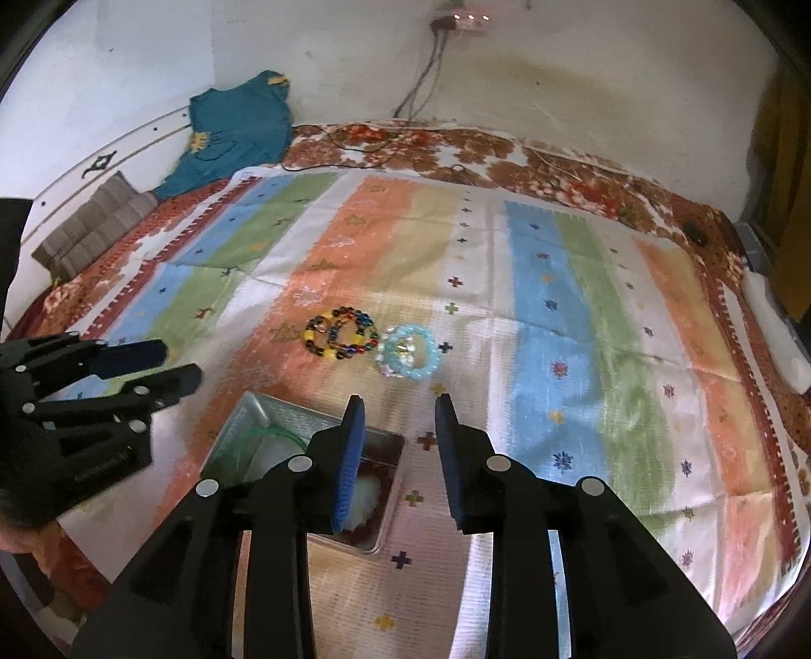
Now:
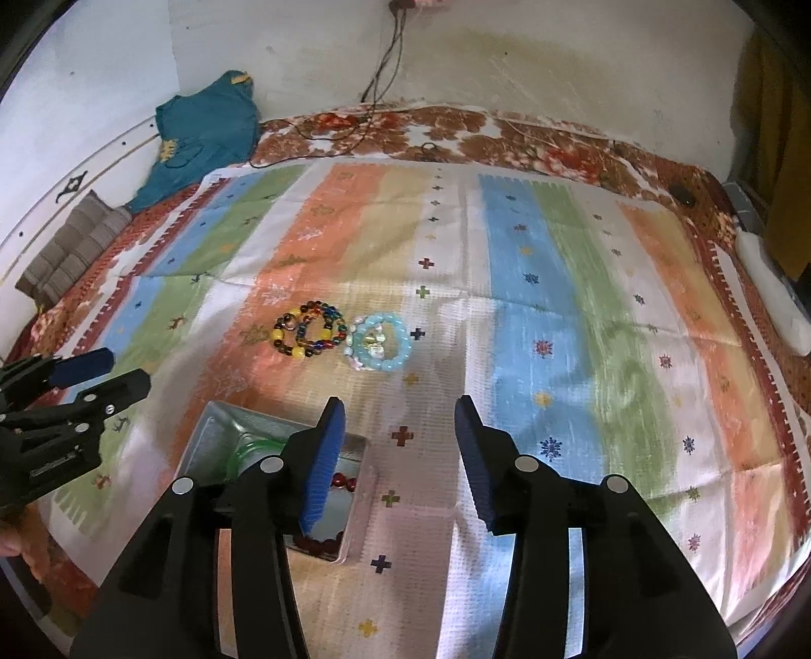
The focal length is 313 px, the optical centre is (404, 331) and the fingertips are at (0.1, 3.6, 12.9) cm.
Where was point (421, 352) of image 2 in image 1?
[448, 365]
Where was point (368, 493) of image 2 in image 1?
[393, 493]
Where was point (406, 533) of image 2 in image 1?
[427, 532]
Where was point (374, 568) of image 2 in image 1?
[394, 564]
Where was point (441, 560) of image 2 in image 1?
[460, 558]
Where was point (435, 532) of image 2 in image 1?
[454, 531]
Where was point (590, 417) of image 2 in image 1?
[598, 436]
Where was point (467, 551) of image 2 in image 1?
[484, 550]
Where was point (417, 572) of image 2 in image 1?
[436, 569]
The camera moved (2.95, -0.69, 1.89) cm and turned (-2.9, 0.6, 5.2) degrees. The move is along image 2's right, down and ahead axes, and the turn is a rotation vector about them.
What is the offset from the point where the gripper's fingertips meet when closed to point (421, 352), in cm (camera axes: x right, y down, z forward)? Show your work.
Same point in image 1: (448, 365)
Lens distortion: small
Corrected for the turn = (448, 365) rotated by (2.9, -0.6, -5.2) degrees = (447, 345)
Disparity in x = 447 - 421 = 26 px
Pixels from centre = 447 - 404 = 43 px
Depth = (focal length * move right - pixels from centre * move ahead) / disparity = (313 * 2.95 - 43 * 1.89) / 26 = (923.35 - 81.27) / 26 = 842.08 / 26 = 32.4 cm
Right of the camera = (x - centre x) * depth / focal length = (421 - 404) * 32.4 / 313 = 1.8 cm
Down from the camera = (y - centre y) * depth / focal length = (352 - 331) * 32.4 / 313 = 2.2 cm
From the fingertips = (right, down, depth) - fingertips = (1.8, 2.2, 32.4) - (0.1, 3.6, 12.9) = (1.7, -1.4, 19.5) cm
Is that point where the fingertips would close? no
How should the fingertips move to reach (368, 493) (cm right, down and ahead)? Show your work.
Same point in image 1: (393, 493)
Lens distortion: too large to triangulate
Depth by eye: about 20.7 cm
Right of the camera: about -2.7 cm
Down from the camera: about 12.0 cm
From the fingertips = (right, down, depth) - fingertips = (-2.7, 12.0, 20.7) - (0.1, 3.6, 12.9) = (-2.8, 8.4, 7.8) cm
Is that point where the fingertips would close? no
